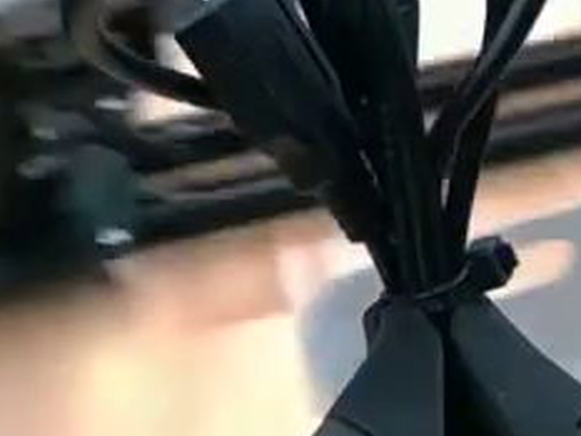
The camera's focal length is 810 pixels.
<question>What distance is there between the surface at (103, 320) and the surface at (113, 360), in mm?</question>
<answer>24</answer>
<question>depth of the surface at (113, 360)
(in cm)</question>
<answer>34</answer>
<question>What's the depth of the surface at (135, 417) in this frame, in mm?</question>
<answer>321</answer>
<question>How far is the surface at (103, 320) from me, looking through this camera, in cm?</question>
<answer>36</answer>
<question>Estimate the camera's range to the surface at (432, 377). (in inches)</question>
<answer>3</answer>
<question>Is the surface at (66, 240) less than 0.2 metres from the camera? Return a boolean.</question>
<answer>false</answer>
